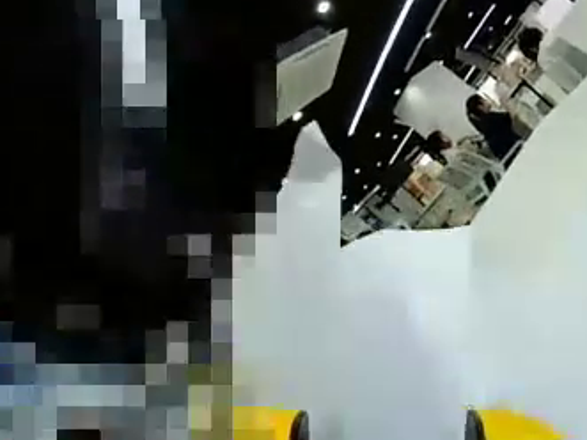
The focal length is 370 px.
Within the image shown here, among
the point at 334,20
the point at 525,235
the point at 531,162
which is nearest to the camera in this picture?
the point at 525,235

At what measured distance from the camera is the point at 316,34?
3322mm

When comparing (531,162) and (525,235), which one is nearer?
(525,235)

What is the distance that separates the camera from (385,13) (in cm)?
392.1

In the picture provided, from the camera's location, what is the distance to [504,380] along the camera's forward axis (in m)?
0.19

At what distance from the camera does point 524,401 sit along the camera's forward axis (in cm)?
15.7

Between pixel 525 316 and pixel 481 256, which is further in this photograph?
pixel 481 256

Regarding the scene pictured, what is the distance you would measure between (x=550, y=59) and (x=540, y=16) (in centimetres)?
84.9

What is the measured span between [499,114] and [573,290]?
336.1cm

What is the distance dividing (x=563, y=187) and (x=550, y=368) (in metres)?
0.30

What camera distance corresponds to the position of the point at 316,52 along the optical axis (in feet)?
11.00

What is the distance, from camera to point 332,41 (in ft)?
11.09

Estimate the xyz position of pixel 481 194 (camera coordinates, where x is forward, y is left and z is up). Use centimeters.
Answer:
(348.7, -191.4, 28.8)

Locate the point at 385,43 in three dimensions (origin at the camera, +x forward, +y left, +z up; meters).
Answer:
(4.480, -1.108, 2.376)

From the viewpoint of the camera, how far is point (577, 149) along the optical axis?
399 millimetres

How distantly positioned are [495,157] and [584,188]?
2964 mm

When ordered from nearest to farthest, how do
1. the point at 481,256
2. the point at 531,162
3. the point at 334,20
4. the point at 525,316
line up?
the point at 525,316
the point at 481,256
the point at 531,162
the point at 334,20

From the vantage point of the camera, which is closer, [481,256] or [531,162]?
[481,256]

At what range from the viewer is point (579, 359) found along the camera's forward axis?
139 mm

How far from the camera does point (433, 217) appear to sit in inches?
181.96

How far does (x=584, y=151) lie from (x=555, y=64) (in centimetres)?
216.5

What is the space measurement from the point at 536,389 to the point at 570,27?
0.64m

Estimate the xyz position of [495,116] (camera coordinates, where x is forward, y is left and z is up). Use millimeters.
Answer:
(2930, -1776, 983)
